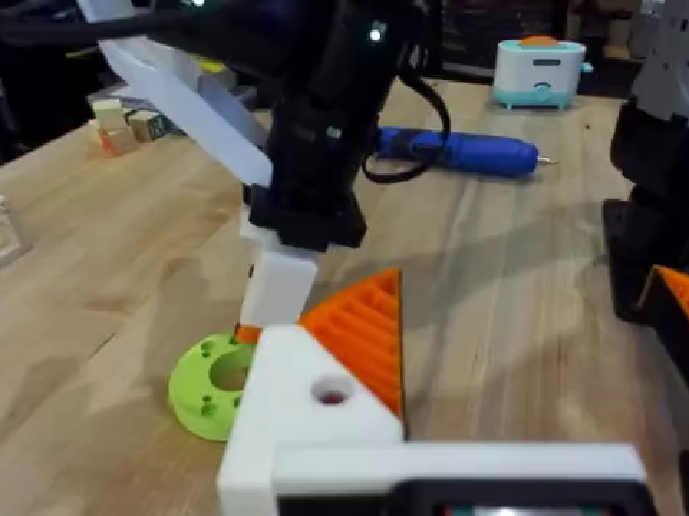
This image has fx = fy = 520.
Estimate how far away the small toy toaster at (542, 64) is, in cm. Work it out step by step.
Actual span ≈ 10.6 cm
Edge pixels: (542, 36), (542, 105)
Apparent span = 105 - 36 = 69 px
Depth = focal length · actual span / apparent span = 520 · 10.6 / 69 = 79.9 cm
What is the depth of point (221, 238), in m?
0.511
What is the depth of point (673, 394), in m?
0.370
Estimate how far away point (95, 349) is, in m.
0.388
